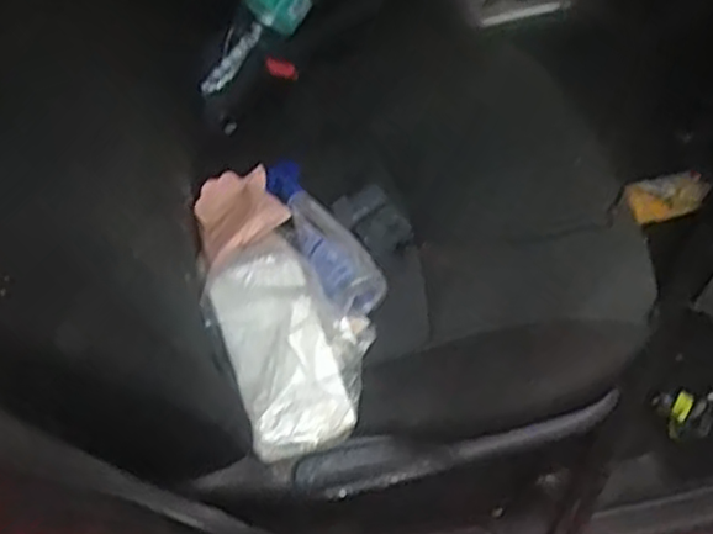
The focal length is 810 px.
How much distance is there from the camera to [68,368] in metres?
0.567

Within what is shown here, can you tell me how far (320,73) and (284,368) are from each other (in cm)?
40.7

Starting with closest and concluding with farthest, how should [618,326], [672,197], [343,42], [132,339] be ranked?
[132,339], [618,326], [343,42], [672,197]

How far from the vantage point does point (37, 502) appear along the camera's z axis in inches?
15.57

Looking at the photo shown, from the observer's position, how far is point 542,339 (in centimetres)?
81.7

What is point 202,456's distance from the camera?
2.378 feet

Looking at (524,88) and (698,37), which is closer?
(524,88)

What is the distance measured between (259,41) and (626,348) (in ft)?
2.051

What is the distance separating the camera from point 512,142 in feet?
2.936

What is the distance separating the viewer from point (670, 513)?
0.923 meters

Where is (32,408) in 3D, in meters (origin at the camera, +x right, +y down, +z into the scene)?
(-0.225, 0.099, 0.556)

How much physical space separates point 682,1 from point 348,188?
22.61 inches

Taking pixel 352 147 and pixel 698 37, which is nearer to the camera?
pixel 352 147

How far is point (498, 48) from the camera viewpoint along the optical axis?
930mm

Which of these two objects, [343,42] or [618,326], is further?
[343,42]

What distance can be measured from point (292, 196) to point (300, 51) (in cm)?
22.0

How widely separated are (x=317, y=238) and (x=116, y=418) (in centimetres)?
33.5

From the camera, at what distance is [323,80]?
100.3cm

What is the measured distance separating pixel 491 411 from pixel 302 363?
0.200m

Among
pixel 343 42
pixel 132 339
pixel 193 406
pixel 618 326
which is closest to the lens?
pixel 132 339

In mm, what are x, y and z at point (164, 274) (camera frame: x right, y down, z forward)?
(-196, 8, 816)

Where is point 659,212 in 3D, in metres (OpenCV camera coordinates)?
(0.448, -0.081, 1.212)

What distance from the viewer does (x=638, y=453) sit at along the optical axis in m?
0.978
